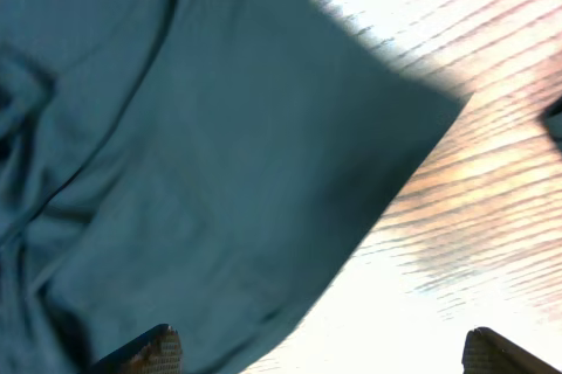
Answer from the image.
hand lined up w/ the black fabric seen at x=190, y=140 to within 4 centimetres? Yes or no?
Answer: no
